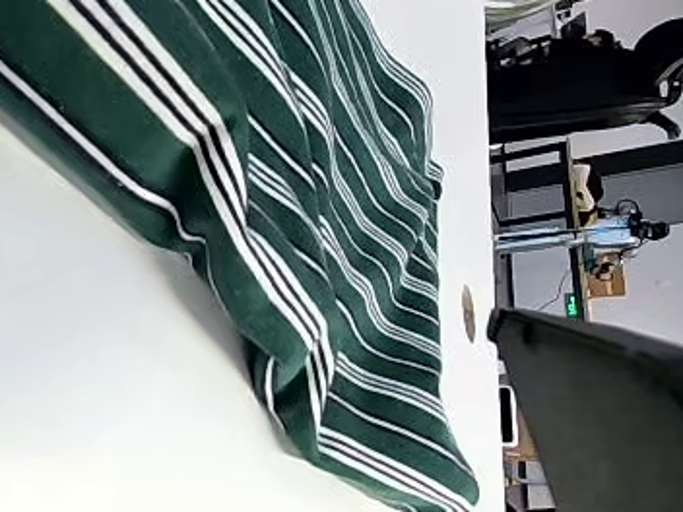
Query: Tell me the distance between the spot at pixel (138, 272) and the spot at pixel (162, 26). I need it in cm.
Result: Roughly 6.4 cm.
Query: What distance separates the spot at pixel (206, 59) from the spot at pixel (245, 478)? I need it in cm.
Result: It's about 13.1 cm.
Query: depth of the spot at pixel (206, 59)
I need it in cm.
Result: Around 13.8 cm.
